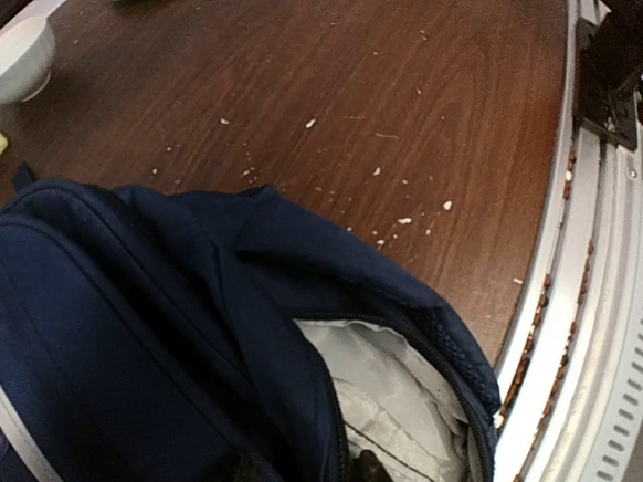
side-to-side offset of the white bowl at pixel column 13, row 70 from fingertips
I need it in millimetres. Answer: Something like 299 millimetres left.
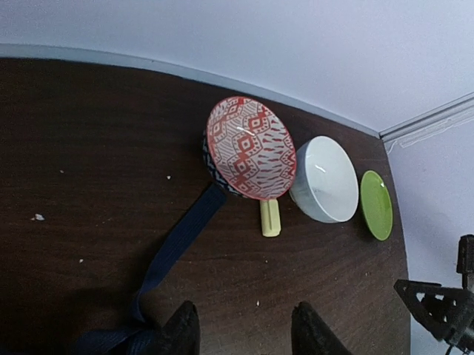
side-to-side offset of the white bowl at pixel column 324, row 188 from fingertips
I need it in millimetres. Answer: Something like 120 millimetres right.
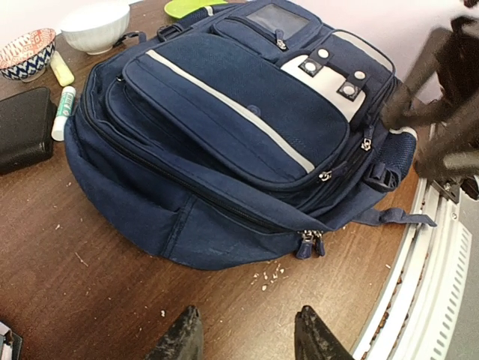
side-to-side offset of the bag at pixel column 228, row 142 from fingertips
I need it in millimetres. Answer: Something like 16 millimetres left.
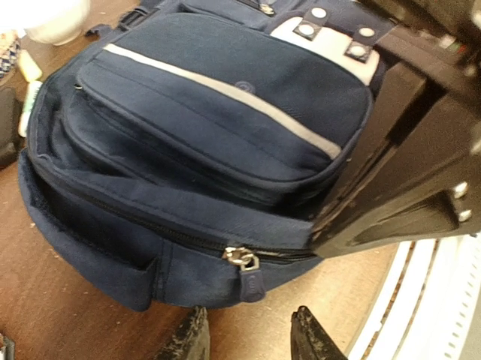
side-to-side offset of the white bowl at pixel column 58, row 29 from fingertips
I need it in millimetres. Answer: Something like 275 millimetres left.
